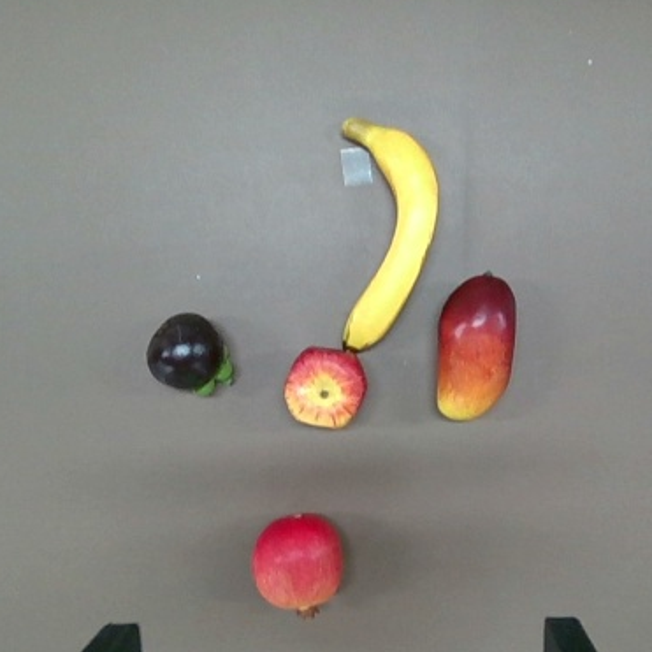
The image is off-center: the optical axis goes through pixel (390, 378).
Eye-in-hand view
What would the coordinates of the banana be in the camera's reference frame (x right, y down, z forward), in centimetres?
(1.3, -16.8, 54.2)
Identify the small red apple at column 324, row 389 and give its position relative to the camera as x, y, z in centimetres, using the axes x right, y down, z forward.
(-5.2, 0.9, 53.8)
